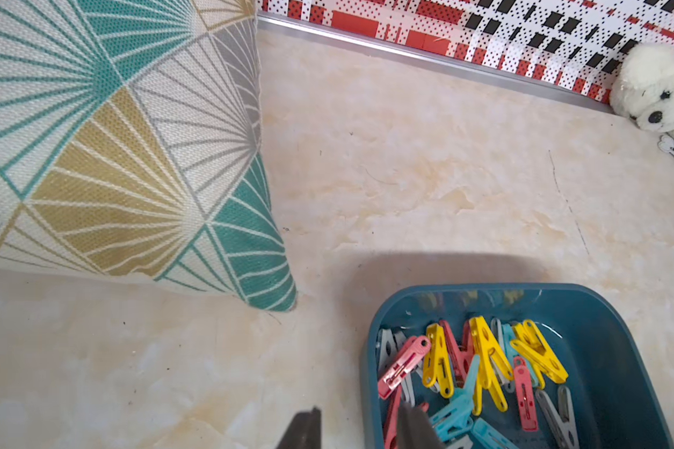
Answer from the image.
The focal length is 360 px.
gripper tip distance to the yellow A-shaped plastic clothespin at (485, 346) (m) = 0.25
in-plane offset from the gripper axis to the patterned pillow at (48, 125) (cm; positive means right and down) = -15, -5
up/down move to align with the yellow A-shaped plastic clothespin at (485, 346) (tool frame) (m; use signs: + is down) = 0.15
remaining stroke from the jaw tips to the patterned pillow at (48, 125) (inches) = 4
